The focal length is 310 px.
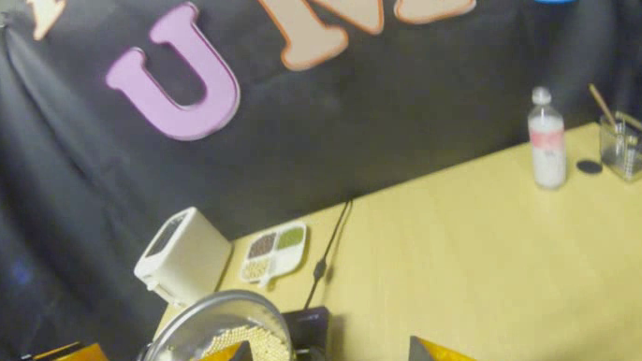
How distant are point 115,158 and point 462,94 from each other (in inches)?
30.22

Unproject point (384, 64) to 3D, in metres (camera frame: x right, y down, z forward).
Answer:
(0.109, -0.238, 0.489)

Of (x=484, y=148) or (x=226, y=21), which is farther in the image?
(x=484, y=148)

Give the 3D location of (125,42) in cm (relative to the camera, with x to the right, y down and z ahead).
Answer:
(-38.2, -33.2, 44.7)

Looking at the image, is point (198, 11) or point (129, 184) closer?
point (198, 11)

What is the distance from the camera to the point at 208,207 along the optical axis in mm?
675

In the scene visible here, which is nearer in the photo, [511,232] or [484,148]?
[511,232]

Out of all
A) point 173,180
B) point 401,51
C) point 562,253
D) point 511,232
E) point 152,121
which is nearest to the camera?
point 562,253

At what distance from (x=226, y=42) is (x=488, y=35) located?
46.4 centimetres

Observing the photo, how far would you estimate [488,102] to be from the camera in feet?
1.68

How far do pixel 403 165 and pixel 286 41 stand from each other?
0.36 metres

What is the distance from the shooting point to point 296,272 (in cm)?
53.5

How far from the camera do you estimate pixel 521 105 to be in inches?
19.80

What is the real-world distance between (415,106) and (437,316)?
0.41 meters

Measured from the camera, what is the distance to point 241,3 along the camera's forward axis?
1.380ft

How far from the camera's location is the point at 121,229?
0.69 m

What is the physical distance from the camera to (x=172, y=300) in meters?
0.52

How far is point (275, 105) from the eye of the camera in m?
0.54

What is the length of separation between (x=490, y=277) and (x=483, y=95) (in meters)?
0.39

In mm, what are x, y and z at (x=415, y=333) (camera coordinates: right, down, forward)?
(122, 219, 324)

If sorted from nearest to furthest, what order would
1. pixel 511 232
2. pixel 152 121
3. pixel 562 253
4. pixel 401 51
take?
pixel 562 253, pixel 511 232, pixel 401 51, pixel 152 121

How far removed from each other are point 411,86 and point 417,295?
0.40 m

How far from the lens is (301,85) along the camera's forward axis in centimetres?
51.8
